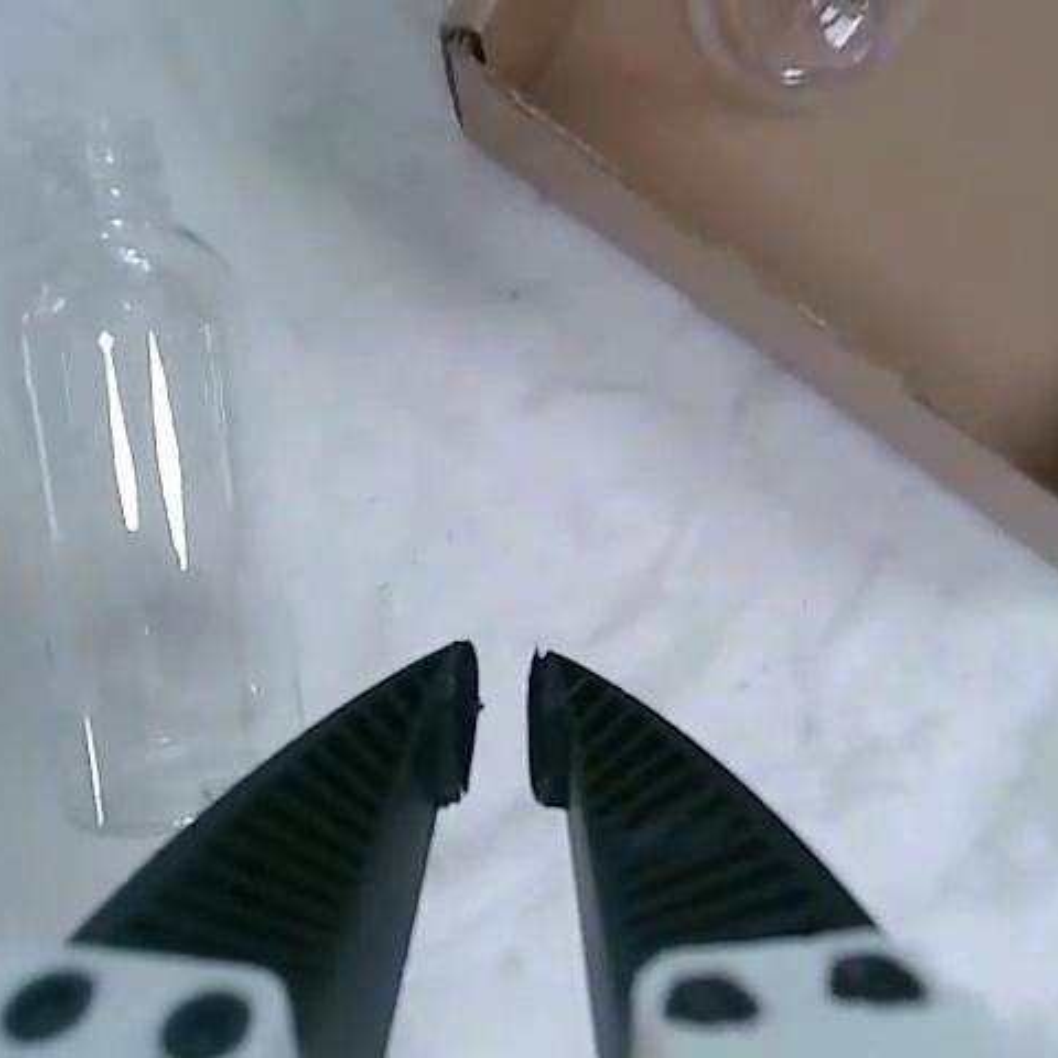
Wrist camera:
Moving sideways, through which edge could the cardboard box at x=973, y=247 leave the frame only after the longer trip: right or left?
left
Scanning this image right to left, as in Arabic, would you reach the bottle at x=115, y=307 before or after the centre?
after
